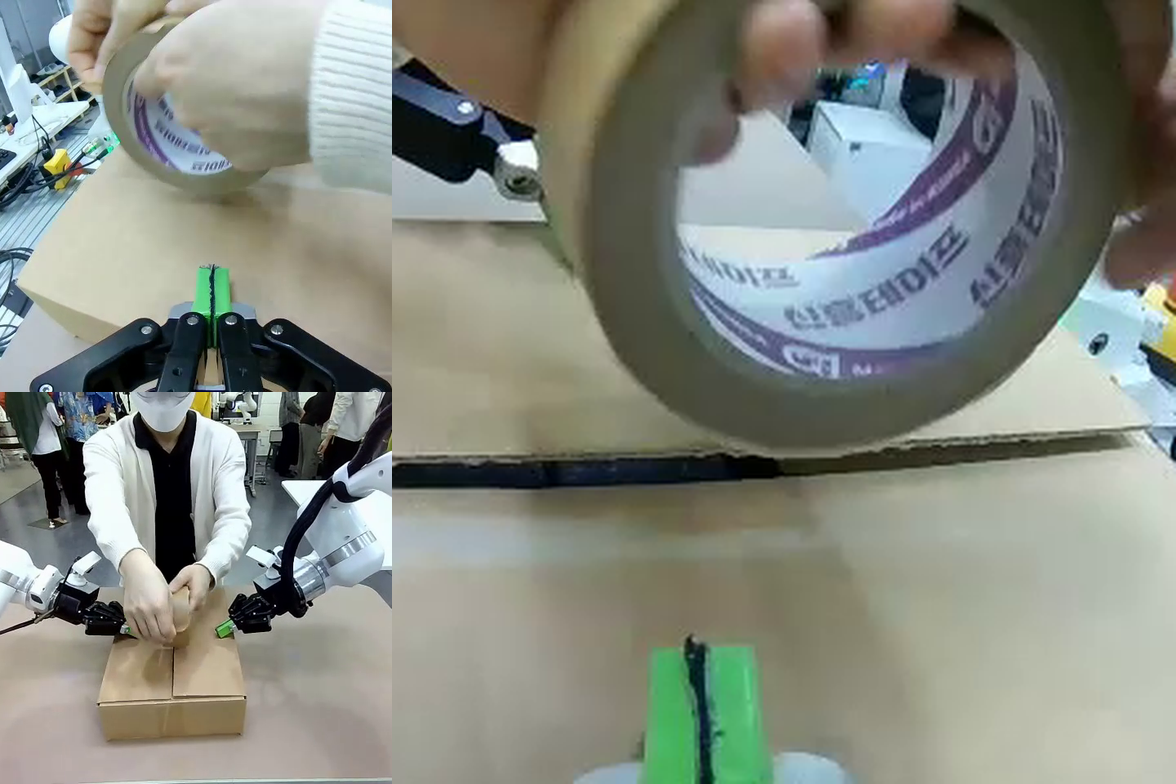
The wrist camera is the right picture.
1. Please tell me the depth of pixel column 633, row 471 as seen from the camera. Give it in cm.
approximately 21.6 cm
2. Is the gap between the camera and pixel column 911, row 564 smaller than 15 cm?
no
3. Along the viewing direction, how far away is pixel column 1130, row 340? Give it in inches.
approximately 31.5 in
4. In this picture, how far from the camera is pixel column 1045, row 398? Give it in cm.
approximately 27.7 cm
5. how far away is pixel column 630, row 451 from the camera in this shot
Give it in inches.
approximately 8.4 in
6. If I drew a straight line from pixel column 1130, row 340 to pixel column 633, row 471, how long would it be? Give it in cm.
approximately 67.8 cm
